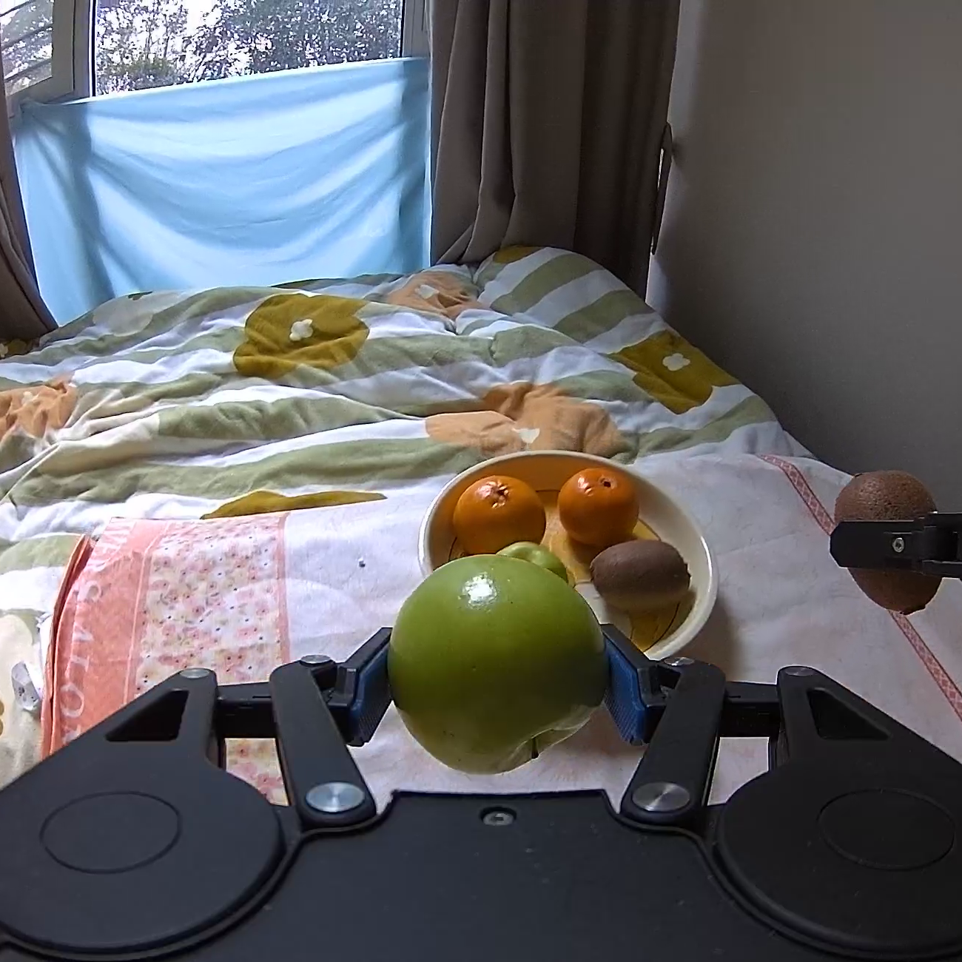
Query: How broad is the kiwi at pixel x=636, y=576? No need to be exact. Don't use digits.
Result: Six centimetres
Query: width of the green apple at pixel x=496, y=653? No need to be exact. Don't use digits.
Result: Five centimetres
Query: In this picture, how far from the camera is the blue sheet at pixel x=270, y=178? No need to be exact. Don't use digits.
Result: One hundred nineteen centimetres
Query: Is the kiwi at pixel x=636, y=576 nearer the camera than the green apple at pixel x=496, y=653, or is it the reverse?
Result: The green apple
